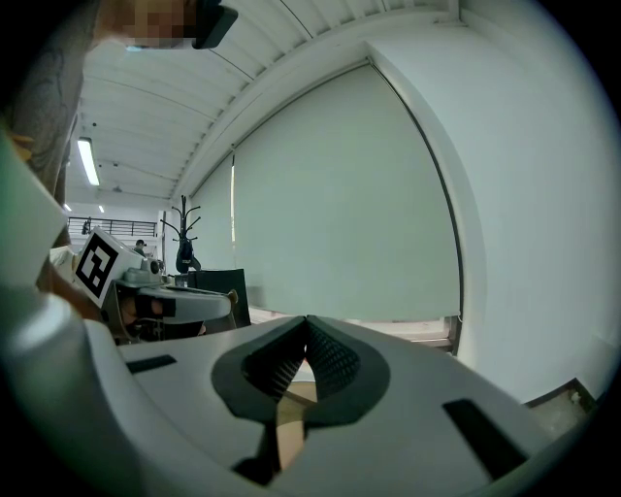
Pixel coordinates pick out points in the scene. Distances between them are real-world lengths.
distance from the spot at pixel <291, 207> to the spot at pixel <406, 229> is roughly 0.734 m
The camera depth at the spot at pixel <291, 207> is 1.015 m.
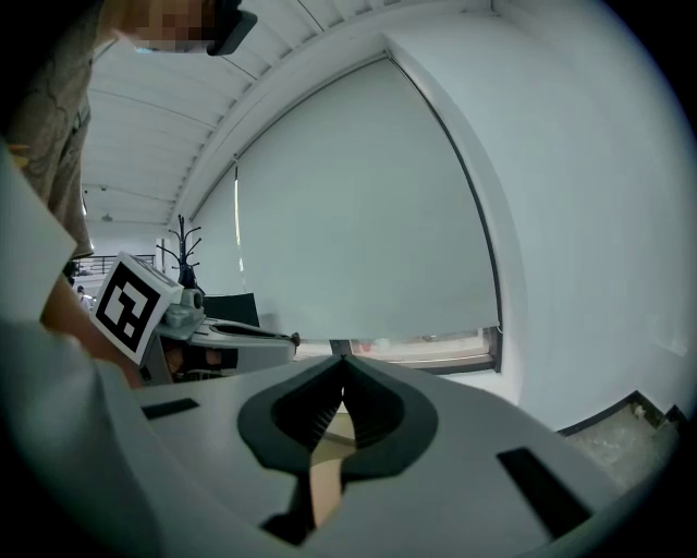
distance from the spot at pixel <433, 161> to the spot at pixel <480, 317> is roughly 0.744 m
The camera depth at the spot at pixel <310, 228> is 0.956 m.
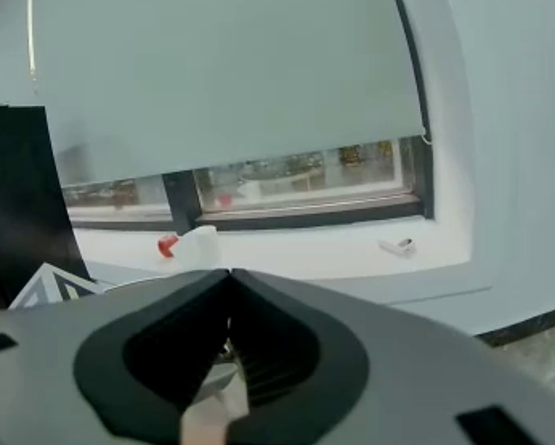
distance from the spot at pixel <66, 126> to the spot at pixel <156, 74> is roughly 0.620 m
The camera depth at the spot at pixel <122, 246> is 0.945 m.
